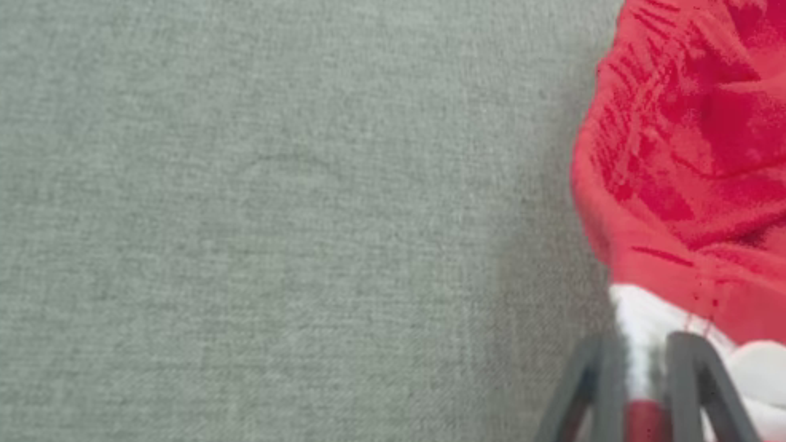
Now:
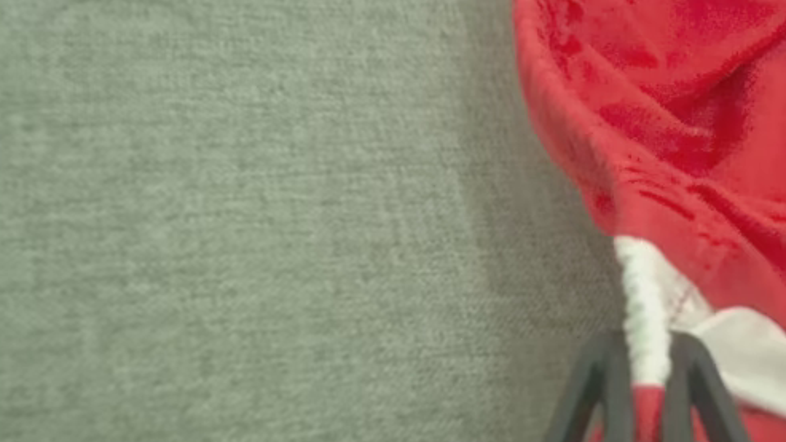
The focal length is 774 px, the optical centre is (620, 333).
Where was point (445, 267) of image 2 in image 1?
[495, 386]
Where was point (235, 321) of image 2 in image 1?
[334, 409]
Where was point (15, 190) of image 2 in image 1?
[198, 295]
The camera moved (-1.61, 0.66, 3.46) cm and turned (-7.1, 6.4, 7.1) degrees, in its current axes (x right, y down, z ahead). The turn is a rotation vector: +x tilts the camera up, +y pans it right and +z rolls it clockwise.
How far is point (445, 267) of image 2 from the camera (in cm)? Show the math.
In image 1: (495, 386)
Lens distortion: small
With the camera's turn undone = (495, 386) rotated by (7.1, -6.4, -7.1) degrees = (407, 311)
Disparity in y = 311 − 267 = 44 px
Pixels from centre = 311 − 333 = -22 px
Depth = (focal length × move down − pixels from centre × move ahead) ÷ disparity = (774 × 0.66 − (-22) × 3.46) ÷ 44 = (510.84 − (-76.12)) ÷ 44 = 586.96 ÷ 44 = 13.3 cm
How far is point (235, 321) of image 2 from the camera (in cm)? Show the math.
In image 1: (334, 409)
Lens distortion: small
With the camera's turn undone = (334, 409) rotated by (7.1, -6.4, -7.1) degrees = (240, 356)
Disparity in y = 356 − 321 = 35 px
Pixels from centre = 356 − 333 = 23 px
Depth = (focal length × move down − pixels from centre × move ahead) ÷ disparity = (774 × 0.66 − 23 × 3.46) ÷ 35 = (510.84 − 79.58) ÷ 35 = 431.26 ÷ 35 = 12.3 cm
